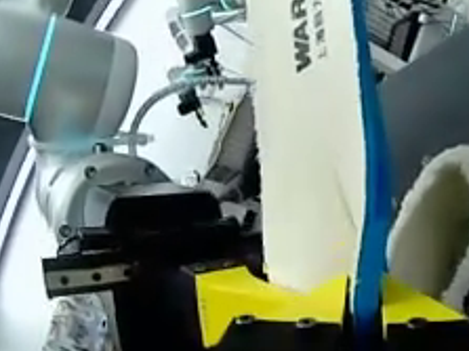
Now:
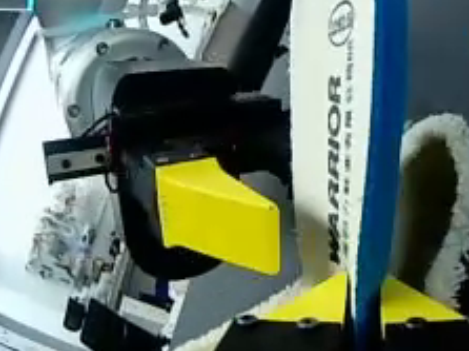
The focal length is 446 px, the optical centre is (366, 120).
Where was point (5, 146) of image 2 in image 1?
[23, 228]
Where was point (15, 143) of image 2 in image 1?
[33, 228]
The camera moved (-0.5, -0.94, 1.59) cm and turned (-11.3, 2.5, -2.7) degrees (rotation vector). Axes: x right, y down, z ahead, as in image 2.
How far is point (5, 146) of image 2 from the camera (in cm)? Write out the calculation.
Same point in image 1: (23, 228)
Lens distortion: too large to triangulate
Depth by eye ~ 325.7 cm
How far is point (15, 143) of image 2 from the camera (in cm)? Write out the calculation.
Same point in image 1: (33, 228)
Lens distortion: too large to triangulate
Depth by eye ~ 332.2 cm
